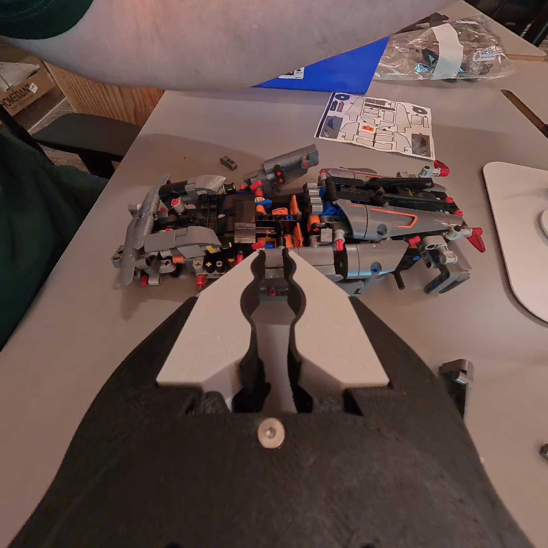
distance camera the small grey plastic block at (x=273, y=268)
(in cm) approx. 16.0 centimeters
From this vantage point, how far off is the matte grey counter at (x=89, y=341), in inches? approx. 6.6 inches
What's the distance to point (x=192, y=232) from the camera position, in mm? approx. 164 millimeters
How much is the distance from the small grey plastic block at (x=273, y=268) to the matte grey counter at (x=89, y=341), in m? approx. 0.146 meters
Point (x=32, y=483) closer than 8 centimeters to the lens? no
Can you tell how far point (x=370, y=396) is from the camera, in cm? approx. 6.1 centimeters
